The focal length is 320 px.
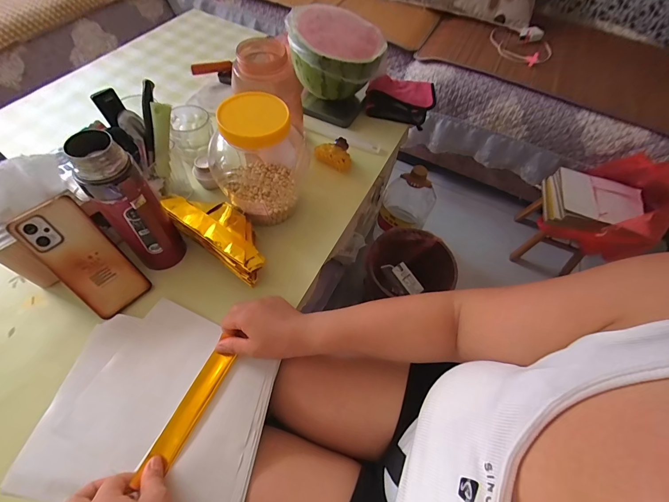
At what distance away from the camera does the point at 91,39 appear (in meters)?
1.099

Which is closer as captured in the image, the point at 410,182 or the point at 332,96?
the point at 332,96

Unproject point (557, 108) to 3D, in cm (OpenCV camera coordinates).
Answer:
(67.3, -43.0, 95.2)

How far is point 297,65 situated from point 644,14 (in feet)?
4.990

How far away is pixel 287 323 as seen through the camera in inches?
15.55

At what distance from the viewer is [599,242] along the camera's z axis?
0.898 meters

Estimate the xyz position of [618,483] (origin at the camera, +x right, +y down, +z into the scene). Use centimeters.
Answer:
(15.5, 12.7, 17.3)

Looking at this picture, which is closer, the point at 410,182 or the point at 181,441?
the point at 181,441

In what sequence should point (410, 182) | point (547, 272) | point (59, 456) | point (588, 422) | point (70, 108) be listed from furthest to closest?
1. point (547, 272)
2. point (410, 182)
3. point (70, 108)
4. point (59, 456)
5. point (588, 422)

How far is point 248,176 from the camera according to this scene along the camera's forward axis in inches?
21.52

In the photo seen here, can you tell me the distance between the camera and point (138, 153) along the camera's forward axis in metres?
0.500

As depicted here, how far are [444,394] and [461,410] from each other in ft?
0.115

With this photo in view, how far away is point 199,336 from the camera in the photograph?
438 millimetres

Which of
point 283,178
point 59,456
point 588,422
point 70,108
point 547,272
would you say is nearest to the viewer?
point 588,422

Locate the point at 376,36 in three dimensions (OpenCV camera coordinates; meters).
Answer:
(0.087, -0.445, 0.656)

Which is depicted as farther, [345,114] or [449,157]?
[449,157]

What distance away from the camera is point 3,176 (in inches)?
16.02

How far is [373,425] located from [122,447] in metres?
0.306

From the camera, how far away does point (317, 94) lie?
70.0cm

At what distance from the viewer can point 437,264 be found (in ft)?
2.812

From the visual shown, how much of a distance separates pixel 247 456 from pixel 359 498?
17.3cm

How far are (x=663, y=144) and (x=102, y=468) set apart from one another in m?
1.446

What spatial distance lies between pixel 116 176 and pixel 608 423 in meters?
0.485
